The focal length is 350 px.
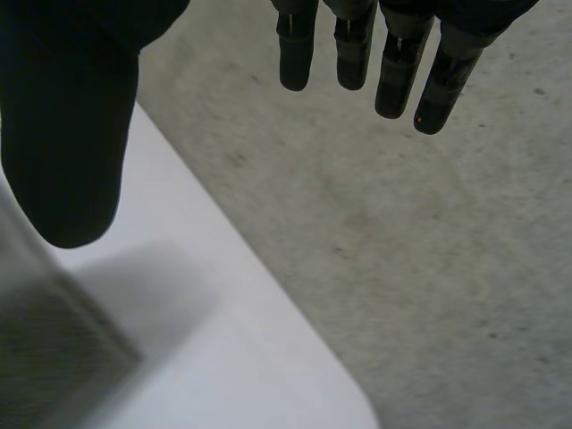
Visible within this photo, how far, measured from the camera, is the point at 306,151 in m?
0.515

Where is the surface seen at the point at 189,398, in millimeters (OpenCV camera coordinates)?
(-67, 134, 251)

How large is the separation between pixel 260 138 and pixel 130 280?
29.9cm

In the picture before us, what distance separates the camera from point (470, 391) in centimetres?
51.5

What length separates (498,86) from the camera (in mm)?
454

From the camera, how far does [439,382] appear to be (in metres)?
0.523

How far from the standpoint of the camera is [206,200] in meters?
0.532

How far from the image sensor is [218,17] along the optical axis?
51.3cm

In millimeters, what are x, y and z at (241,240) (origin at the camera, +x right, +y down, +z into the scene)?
(-63, 45, 540)

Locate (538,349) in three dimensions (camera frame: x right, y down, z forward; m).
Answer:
(0.357, 0.192, 0.487)

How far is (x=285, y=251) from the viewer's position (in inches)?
21.33

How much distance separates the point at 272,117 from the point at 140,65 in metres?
0.228

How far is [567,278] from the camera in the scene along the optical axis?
0.465m

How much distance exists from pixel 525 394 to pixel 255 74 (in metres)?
0.604

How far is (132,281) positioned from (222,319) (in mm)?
101

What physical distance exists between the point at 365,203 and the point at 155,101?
35.9cm

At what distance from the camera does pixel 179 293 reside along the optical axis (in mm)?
332

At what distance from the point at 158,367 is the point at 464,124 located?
18.03 inches

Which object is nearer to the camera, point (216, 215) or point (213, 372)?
point (213, 372)

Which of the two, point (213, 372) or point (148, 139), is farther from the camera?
point (148, 139)
